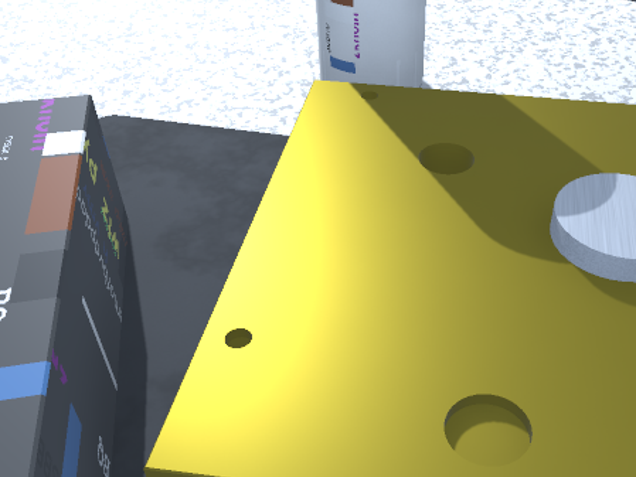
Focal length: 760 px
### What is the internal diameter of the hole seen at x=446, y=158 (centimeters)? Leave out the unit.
2.3

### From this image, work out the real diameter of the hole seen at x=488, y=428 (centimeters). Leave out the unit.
2.4

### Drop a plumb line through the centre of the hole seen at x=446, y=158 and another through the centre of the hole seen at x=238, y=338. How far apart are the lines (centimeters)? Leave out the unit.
12.1

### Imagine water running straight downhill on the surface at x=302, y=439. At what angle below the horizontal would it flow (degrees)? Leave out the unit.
0

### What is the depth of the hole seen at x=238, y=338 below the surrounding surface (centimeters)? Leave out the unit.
0.4

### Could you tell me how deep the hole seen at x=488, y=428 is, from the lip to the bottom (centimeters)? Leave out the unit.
0.5

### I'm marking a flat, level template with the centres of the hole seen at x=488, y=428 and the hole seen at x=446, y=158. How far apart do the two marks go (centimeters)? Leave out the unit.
13.2

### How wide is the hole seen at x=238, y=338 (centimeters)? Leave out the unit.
0.9

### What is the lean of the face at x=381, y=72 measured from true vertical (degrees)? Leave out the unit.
0

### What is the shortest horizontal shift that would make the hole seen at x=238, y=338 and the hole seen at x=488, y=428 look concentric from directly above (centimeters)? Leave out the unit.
8.1

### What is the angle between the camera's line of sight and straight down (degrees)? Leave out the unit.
50

